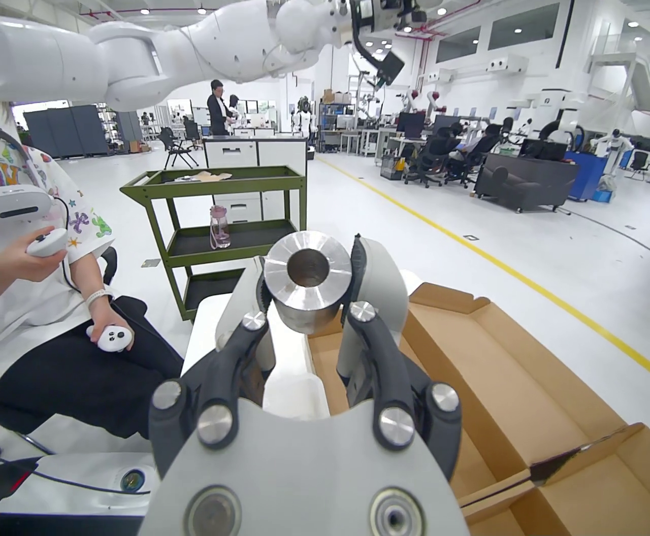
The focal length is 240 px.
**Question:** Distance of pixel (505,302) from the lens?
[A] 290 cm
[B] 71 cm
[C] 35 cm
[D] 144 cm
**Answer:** [D] 144 cm

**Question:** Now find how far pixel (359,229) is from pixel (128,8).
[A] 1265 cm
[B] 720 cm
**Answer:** [B] 720 cm

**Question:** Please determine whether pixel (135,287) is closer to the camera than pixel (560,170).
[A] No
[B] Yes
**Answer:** [B] Yes

